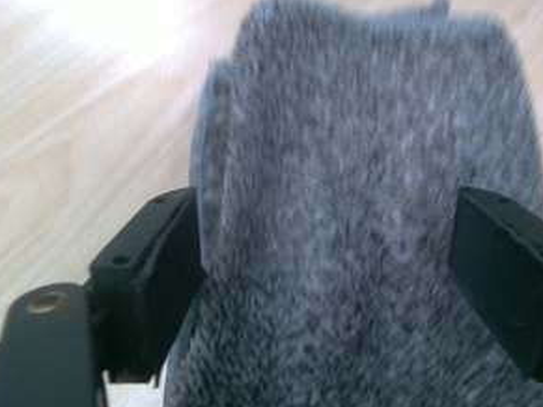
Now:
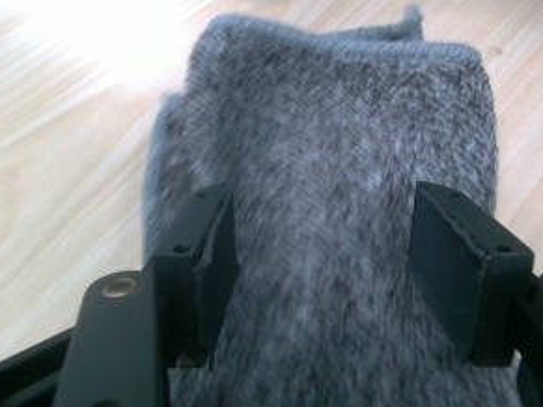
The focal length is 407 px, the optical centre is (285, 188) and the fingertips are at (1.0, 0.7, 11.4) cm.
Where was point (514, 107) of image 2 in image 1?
out of view
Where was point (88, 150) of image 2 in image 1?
[135, 123]
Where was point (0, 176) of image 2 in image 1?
[56, 150]
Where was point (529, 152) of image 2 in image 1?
out of view
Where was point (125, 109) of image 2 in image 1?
[168, 82]
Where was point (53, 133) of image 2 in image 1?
[101, 109]
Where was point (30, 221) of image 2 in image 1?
[87, 189]
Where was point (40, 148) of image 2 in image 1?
[90, 123]
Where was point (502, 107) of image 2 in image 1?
[532, 65]
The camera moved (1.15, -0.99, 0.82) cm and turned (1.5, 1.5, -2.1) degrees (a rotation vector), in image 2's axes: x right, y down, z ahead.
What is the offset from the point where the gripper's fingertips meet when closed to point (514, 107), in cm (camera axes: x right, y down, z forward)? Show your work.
Same point in image 1: out of view, so can't triangulate
Depth by eye ≈ 15.9 cm
Right of the camera = (x - centre x) · depth / focal length = (514 - 285) · 15.9 / 407 = 8.9 cm
Down from the camera = (y - centre y) · depth / focal length = (107 - 188) · 15.9 / 407 = -3.2 cm
Offset = (right, down, depth) - fingertips = (8.9, -3.2, 15.9) - (1.0, 0.7, 11.4) = (7.9, -3.9, 4.5) cm
Between the fingers? no
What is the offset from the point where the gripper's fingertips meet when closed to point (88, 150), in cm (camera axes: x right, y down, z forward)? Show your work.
Same point in image 1: (135, 123)
Lens distortion: small
Without the rotation = (135, 123) rotated by (-1.5, -1.5, 2.1) degrees = (126, 128)
Shift in x = 126 - 88 = 38 px
Pixels from centre = 126 - 285 = -159 px
Depth = (focal length · move right - pixels from centre · move ahead) / shift = (407 · 1.15 - (-159) · 0.82) / 38 = (468.05 - (-130.38)) / 38 = 598.43 / 38 = 15.7 cm
Right of the camera = (x - centre x) · depth / focal length = (88 - 285) · 15.7 / 407 = -7.6 cm
Down from the camera = (y - centre y) · depth / focal length = (150 - 188) · 15.7 / 407 = -1.5 cm
Offset = (right, down, depth) - fingertips = (-7.6, -1.5, 15.7) - (1.0, 0.7, 11.4) = (-8.6, -2.2, 4.3) cm
Between the fingers? no
